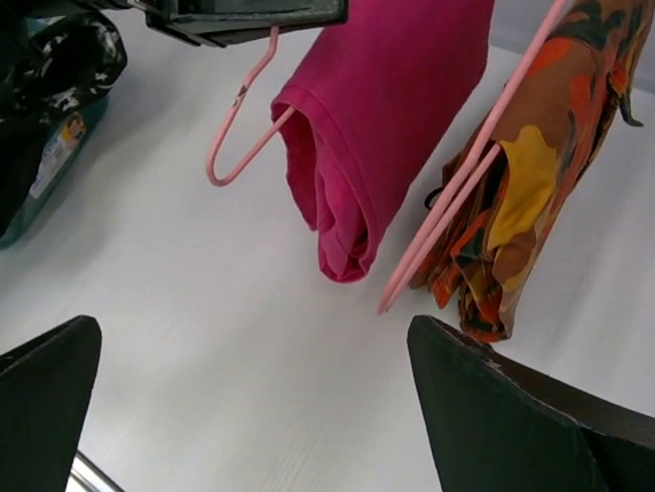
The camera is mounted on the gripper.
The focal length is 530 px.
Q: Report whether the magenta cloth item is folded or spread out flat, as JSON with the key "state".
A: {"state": "folded"}
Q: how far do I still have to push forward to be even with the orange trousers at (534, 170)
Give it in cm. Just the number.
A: 13.3
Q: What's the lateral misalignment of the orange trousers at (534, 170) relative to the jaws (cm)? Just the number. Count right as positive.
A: +14.8
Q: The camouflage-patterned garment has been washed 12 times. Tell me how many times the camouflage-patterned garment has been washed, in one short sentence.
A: The camouflage-patterned garment has been washed 12 times.
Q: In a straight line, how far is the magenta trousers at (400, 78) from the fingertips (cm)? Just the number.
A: 26.1
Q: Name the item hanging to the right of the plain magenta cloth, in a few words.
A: the camouflage-patterned cloth item
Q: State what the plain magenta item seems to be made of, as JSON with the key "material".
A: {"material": "fabric"}
